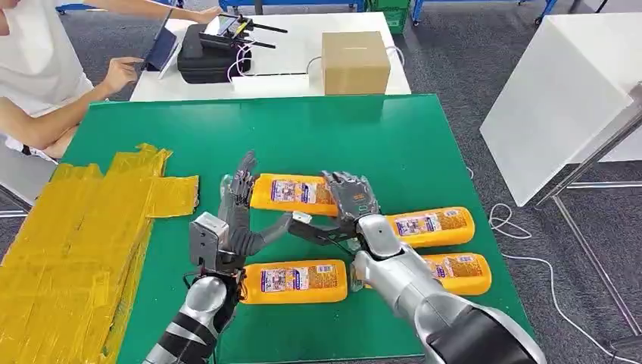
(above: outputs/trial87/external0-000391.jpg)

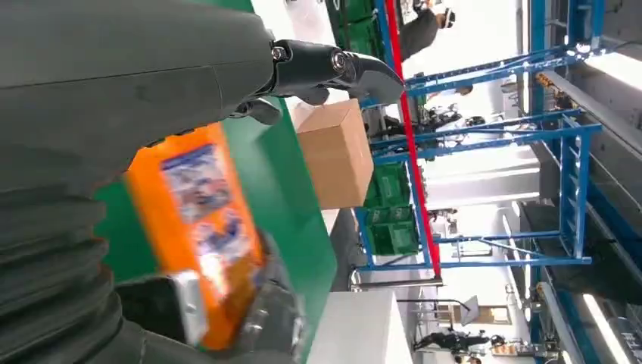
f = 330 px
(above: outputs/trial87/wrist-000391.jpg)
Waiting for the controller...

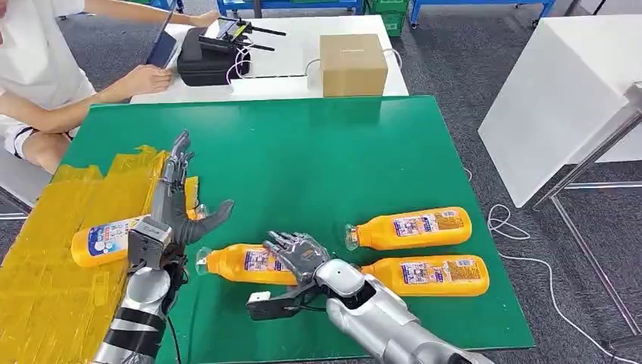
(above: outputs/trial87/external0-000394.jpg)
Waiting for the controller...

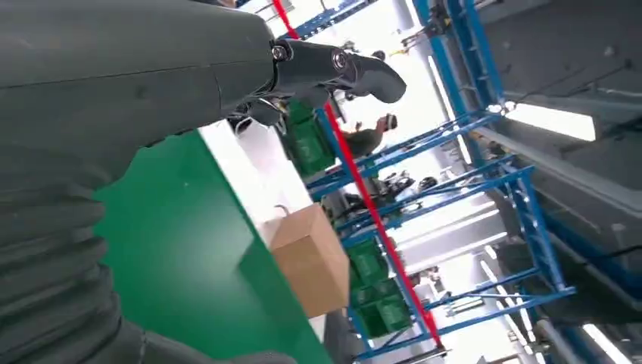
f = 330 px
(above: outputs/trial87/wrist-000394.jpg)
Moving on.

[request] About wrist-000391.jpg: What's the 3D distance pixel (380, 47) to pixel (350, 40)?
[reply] About 0.21 m
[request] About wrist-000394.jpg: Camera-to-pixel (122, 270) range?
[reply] About 0.38 m
